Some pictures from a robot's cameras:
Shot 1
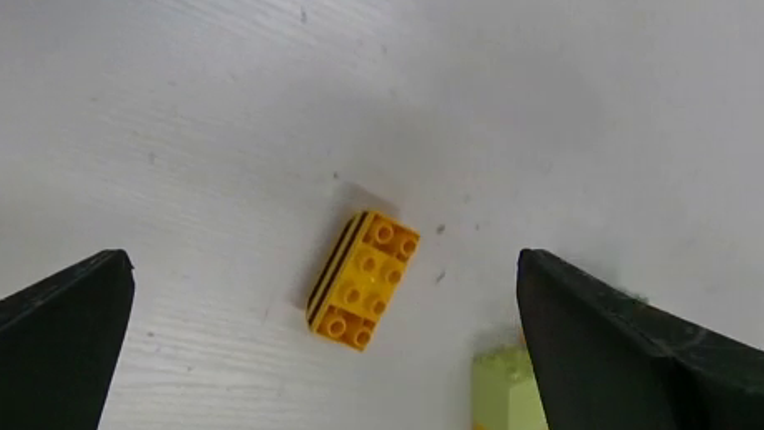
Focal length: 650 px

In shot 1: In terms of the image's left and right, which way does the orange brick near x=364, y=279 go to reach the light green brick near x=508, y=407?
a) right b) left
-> a
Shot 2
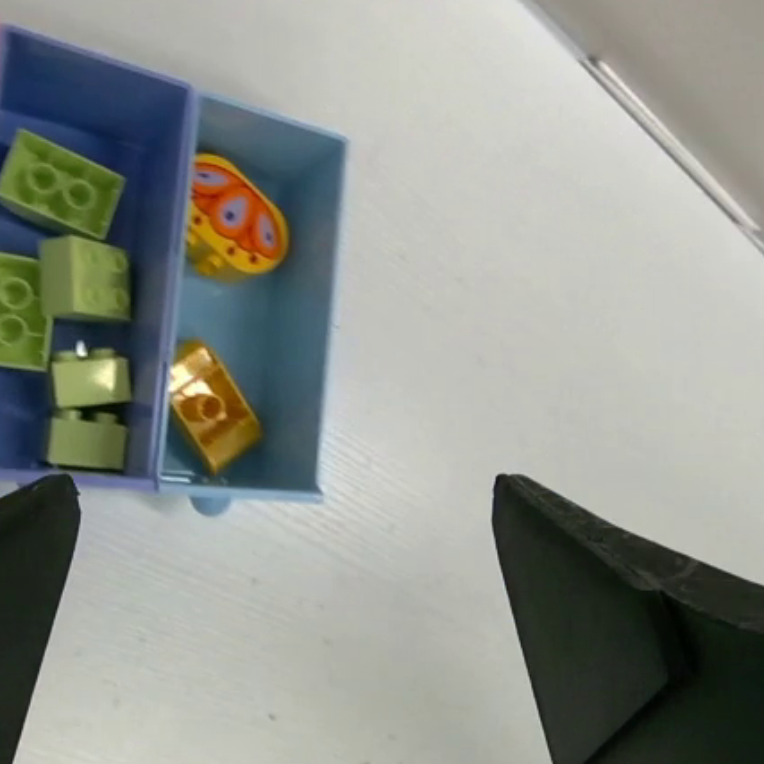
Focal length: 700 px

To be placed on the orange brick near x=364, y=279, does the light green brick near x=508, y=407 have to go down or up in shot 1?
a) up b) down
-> a
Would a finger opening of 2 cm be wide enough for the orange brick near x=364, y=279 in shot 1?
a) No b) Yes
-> a
